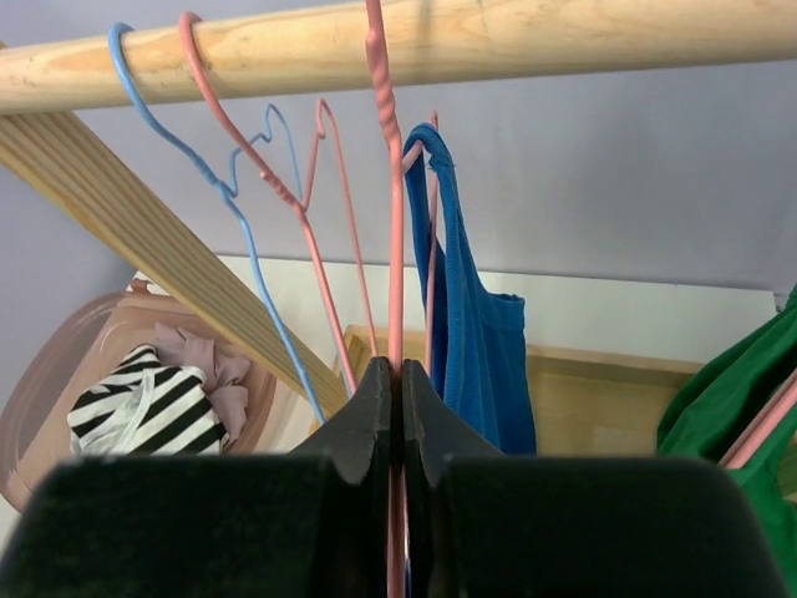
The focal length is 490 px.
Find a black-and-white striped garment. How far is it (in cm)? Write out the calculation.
Pixel: (151, 408)
Edge pixels: (79, 399), (207, 399)
Size in pixels = 207 − 79 = 128 px
Actual size ≈ 16.4 cm
Depth = focal length × actual size / size in pixels = 490 × 16.4 / 128 = 62.8 cm
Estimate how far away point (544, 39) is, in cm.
14.3
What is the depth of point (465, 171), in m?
0.61
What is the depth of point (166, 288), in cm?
37.2
